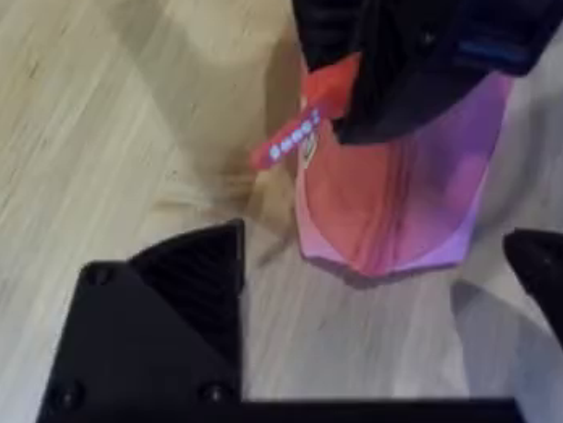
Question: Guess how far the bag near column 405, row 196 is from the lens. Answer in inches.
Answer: 9.2 inches

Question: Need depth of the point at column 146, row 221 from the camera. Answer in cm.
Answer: 29.8 centimetres

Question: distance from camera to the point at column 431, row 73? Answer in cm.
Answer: 14.4 centimetres

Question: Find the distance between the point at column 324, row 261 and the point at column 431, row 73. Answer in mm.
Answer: 157 millimetres

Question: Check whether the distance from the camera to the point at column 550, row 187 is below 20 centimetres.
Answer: No

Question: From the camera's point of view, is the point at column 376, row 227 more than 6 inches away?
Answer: Yes

